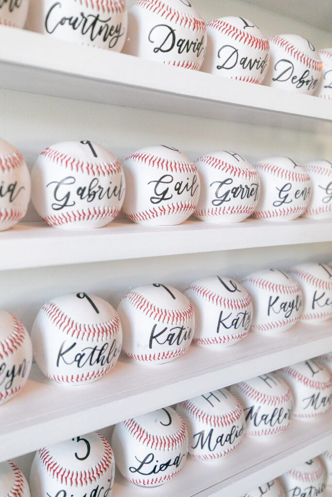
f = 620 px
To grasp the partially visible baseball at (x=77, y=185), what opening width is needed? Answer in a sentence.
Answer: I'd put it at 2.8 in.
Planning a pinch grasp: is the white baseball at (x=76, y=338) narrower than the 1.8 in finger gap? Return a boolean.
Answer: false
Not the pixel distance, the real one: how far is the white baseball at (x=76, y=338) from the partially visible baseball at (x=77, y=185)? Tell me briefly.
Answer: Estimated: 4.7 in.
